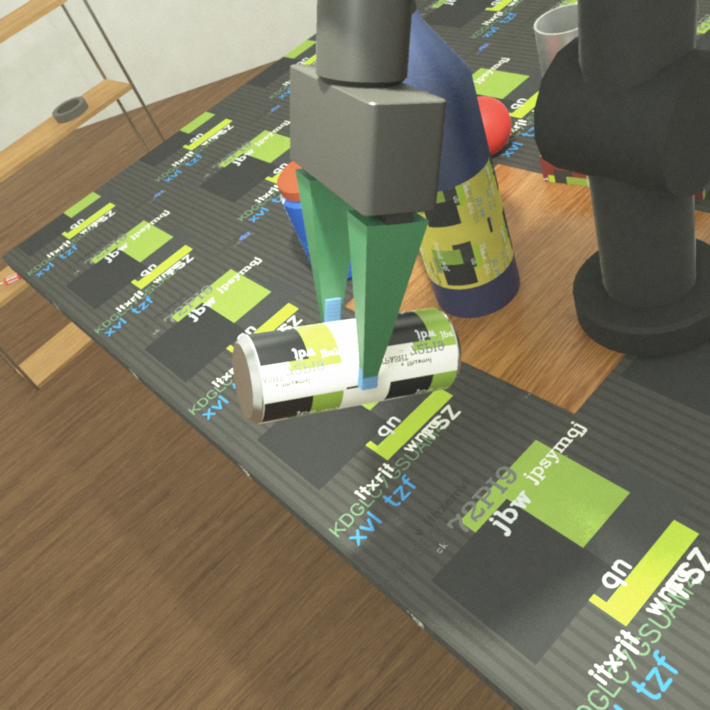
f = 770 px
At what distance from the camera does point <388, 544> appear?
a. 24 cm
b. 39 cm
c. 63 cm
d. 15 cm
c

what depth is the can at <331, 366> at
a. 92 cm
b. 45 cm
b

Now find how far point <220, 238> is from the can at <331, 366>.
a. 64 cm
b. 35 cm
a

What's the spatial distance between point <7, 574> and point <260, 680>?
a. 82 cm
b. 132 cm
a

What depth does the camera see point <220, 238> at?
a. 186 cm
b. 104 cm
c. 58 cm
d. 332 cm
b

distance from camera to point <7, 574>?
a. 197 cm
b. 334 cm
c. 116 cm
a

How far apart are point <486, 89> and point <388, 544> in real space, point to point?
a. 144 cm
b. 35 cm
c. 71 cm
c

